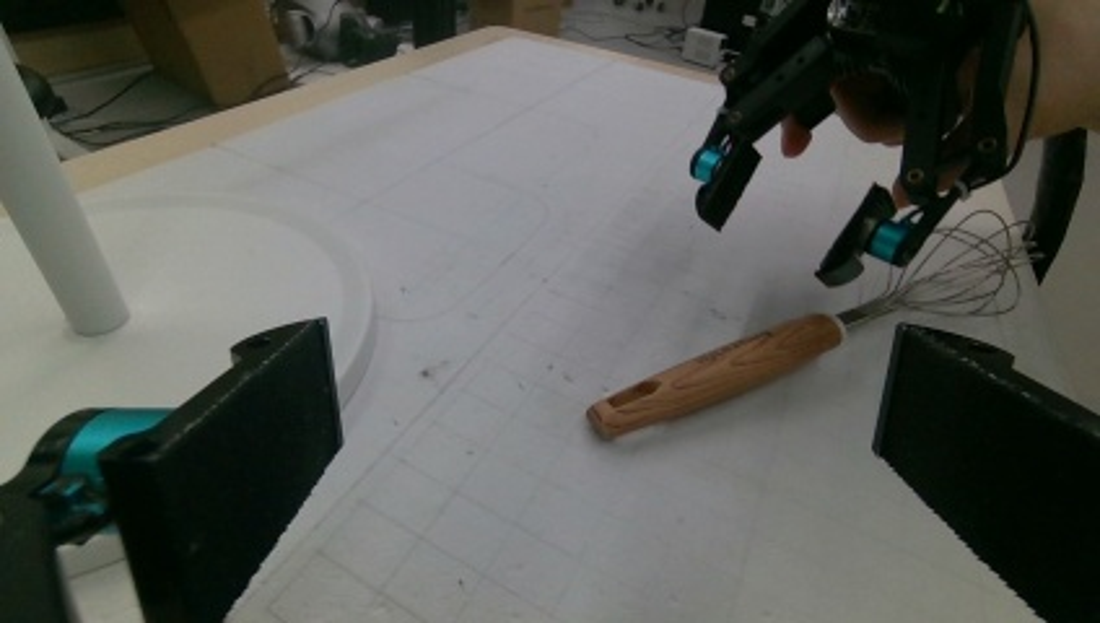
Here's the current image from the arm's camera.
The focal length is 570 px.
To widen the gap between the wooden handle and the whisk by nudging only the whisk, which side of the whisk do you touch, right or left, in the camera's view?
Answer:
left
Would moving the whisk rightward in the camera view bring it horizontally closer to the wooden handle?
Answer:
no
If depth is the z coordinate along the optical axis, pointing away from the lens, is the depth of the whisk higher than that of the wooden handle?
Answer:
yes
